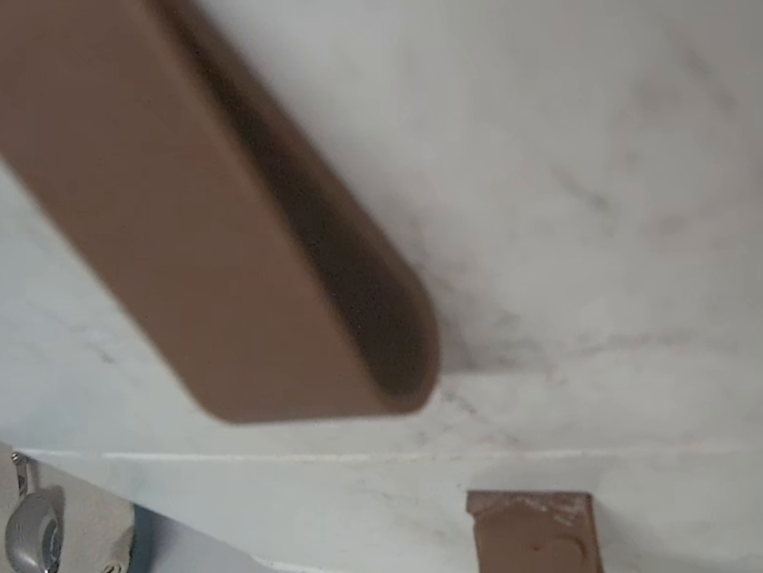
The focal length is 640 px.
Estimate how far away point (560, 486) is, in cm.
9.5
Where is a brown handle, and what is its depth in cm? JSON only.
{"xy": [109, 94], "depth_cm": 4.4}
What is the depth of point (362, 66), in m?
0.044
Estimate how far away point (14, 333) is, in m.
0.088
